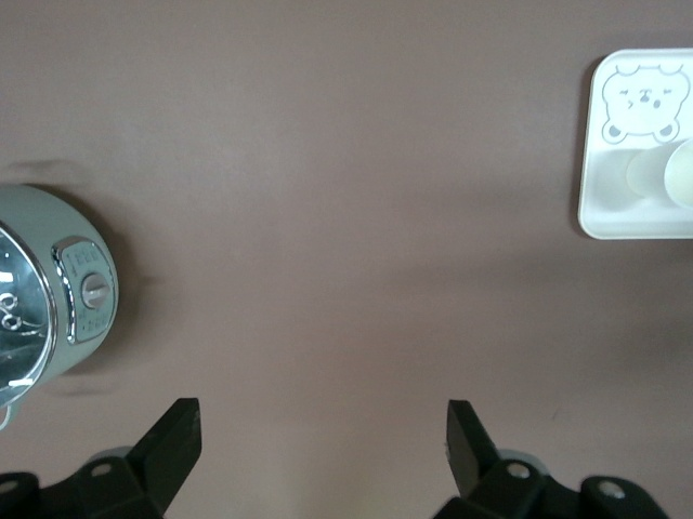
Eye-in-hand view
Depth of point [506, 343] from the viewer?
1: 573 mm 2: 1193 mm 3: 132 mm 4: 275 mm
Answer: 1
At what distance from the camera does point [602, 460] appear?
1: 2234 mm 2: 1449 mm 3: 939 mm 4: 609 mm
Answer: 4
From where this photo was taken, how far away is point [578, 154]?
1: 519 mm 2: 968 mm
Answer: 1
